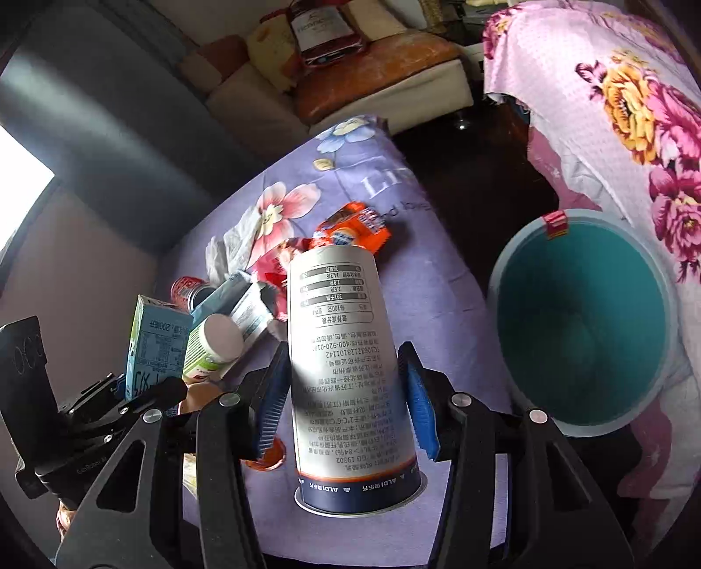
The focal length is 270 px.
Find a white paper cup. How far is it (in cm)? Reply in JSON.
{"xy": [346, 377], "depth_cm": 9.2}
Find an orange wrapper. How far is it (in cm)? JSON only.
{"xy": [355, 228], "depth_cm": 23.2}
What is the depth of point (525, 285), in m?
0.290
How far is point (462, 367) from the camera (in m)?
0.174
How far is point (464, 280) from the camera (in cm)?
21.6
